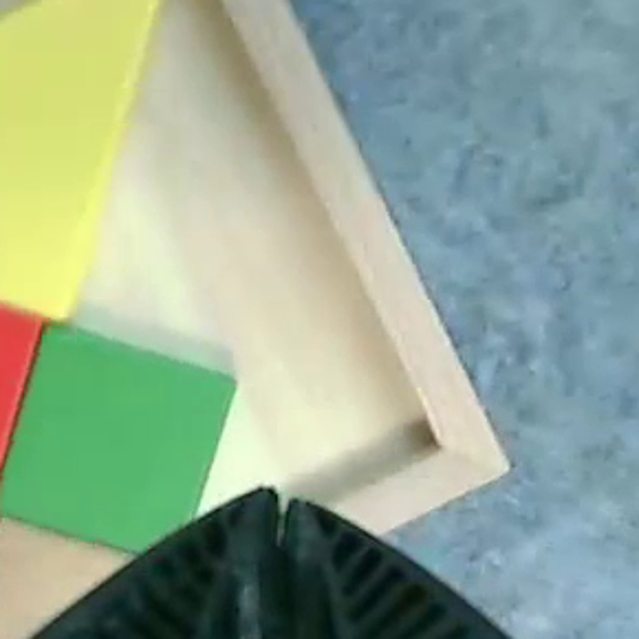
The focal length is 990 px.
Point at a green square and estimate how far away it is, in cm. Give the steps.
Location: (120, 421)
Endpoints: (86, 538), (142, 348)
Size in pixels = √((142 − 86)² + (538 − 348)²) = 198 px
Real size ≈ 3.7 cm
Distance from the camera = focal length × real size ÷ size in pixels = 990 × 3.7 ÷ 198 = 18.5 cm
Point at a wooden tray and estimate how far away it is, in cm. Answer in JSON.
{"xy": [252, 241], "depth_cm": 18.2}
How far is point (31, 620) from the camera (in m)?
0.188
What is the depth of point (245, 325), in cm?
18.4
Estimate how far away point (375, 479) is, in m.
0.185
